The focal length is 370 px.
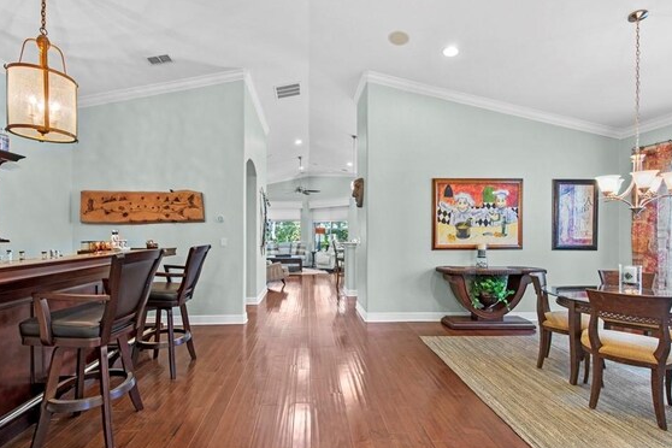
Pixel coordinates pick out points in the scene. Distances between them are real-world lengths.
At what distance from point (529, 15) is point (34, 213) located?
19.1ft

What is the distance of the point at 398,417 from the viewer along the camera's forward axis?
2.48 metres

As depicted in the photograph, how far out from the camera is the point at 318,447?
2108 mm

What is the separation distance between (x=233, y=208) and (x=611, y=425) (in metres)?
4.40

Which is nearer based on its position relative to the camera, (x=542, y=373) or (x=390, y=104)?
(x=542, y=373)

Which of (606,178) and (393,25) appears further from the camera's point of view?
(393,25)

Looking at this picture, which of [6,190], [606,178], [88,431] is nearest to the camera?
[88,431]

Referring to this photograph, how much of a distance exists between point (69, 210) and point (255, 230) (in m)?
2.73

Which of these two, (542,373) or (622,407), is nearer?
(622,407)

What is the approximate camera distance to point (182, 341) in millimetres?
3202

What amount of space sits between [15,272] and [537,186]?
5.95 m

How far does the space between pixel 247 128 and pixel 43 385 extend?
4.01 m

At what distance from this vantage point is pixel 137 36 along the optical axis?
3817 mm

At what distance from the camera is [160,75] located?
472 cm

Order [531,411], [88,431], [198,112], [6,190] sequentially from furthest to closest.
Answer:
1. [198,112]
2. [6,190]
3. [531,411]
4. [88,431]

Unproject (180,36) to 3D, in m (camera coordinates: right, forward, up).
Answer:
(-1.69, 3.94, 2.01)

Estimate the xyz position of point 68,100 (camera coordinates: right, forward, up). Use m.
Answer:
(-1.97, 2.63, 0.90)

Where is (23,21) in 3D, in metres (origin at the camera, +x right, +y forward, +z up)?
(-2.88, 3.31, 1.87)

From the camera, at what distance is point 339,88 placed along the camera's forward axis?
5.77 m

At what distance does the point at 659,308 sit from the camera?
2368 millimetres

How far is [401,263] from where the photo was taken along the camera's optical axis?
5209 millimetres

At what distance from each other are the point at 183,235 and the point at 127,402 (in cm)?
270

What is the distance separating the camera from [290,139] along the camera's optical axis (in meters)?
8.72
